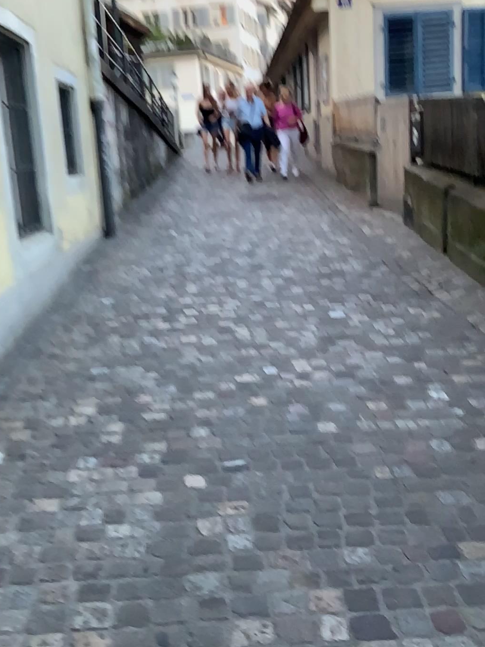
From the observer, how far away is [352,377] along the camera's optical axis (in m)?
3.83

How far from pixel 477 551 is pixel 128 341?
2.66 meters

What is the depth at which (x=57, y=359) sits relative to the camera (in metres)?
4.25

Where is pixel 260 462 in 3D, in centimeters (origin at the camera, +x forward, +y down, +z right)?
(295, 54, 7)

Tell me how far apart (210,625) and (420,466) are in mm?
1163

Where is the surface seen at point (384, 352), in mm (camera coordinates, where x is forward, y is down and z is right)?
(4199, 160, 795)

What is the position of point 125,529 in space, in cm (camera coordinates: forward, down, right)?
(251, 68, -38)

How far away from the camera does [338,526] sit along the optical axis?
249 centimetres

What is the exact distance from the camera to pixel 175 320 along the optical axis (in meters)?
4.93

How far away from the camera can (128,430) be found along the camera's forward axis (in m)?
3.28

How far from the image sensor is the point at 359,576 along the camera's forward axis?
7.30 feet

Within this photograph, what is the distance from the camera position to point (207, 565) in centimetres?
231

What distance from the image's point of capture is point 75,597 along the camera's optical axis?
2186mm

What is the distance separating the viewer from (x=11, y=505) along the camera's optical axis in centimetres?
271

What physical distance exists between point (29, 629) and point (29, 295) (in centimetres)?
285
